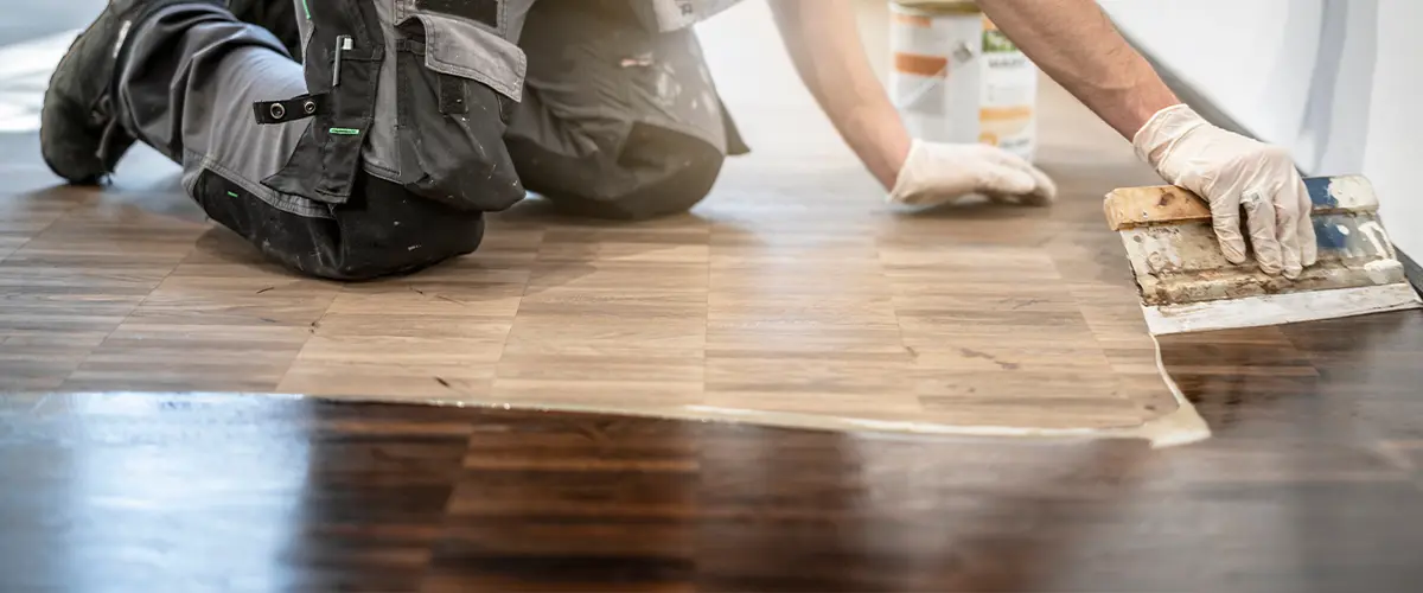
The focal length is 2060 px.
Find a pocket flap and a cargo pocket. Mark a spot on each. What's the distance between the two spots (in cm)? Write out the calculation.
Pocket flap: at (474, 55), depth ≈ 157.9 cm
Cargo pocket: at (457, 112), depth ≈ 157.6 cm
Offset in the image plane ≈ 4.6 cm
Depth offset = 157.9 − 157.6 = 0.3 cm
Total distance = √(offset in the image plane² + depth offset²) = √(4.6² + 0.3²) = 4.6 cm
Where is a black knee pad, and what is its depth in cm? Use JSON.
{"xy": [346, 230], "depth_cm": 160.9}
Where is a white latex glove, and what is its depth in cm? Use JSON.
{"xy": [1236, 186], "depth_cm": 155.2}
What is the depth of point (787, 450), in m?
1.350
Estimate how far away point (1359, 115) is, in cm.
170.6
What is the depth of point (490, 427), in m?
1.378
